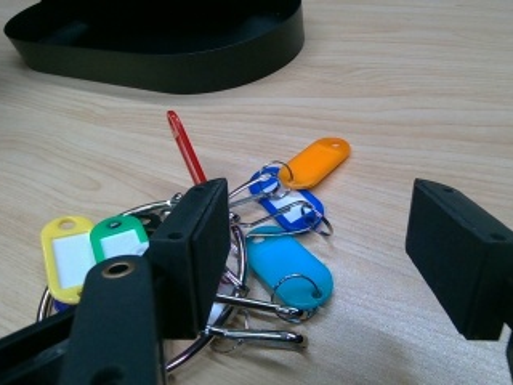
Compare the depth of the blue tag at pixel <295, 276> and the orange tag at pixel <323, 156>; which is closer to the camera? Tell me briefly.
Should be the blue tag.
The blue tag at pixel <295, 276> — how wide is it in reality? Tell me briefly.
Approximately 0.022m.
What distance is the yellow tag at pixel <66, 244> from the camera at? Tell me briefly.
About 0.149m from the camera.
